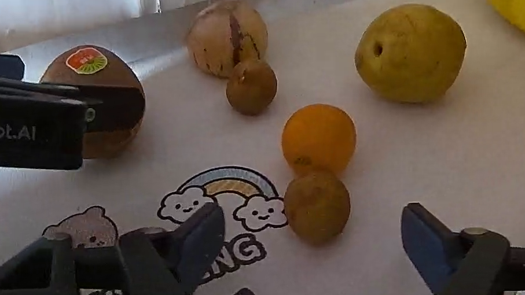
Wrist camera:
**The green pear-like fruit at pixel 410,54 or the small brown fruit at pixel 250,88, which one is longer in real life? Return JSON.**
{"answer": "green pear-like fruit"}

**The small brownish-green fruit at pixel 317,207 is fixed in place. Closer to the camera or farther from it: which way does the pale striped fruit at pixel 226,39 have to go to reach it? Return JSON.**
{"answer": "closer"}

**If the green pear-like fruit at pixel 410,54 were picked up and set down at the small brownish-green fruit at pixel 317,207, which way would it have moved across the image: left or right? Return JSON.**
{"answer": "left"}

